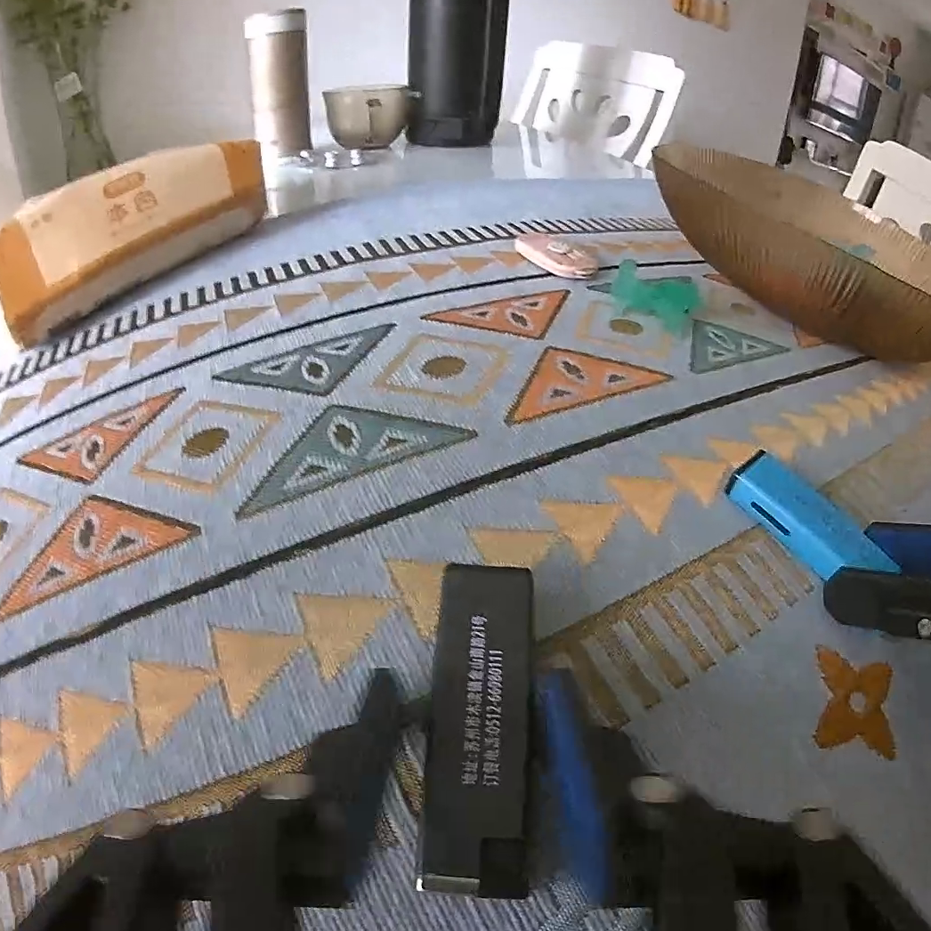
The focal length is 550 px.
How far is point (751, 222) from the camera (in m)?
0.209
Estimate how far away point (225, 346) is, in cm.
22.4
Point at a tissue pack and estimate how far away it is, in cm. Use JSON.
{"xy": [118, 226], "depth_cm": 23.1}
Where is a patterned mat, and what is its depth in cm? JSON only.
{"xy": [296, 448], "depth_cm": 18.2}
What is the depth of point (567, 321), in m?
0.246
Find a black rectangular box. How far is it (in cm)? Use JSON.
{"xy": [483, 626], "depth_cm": 12.8}
